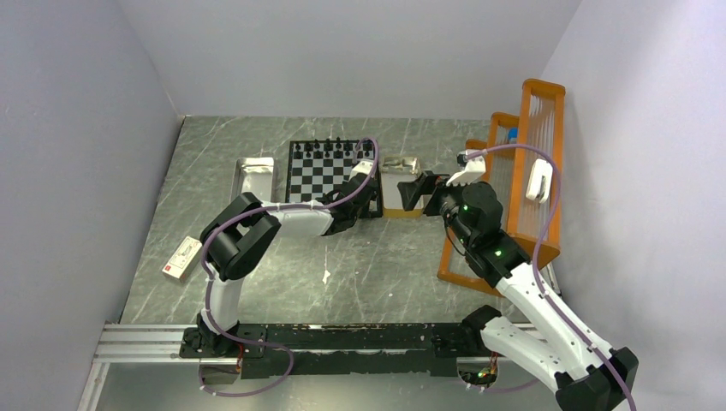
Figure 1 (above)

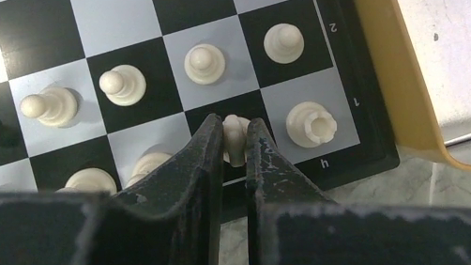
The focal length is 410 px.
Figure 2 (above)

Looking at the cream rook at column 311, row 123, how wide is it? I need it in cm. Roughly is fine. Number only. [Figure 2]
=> 2
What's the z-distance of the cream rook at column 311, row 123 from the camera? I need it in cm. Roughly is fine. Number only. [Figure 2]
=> 16
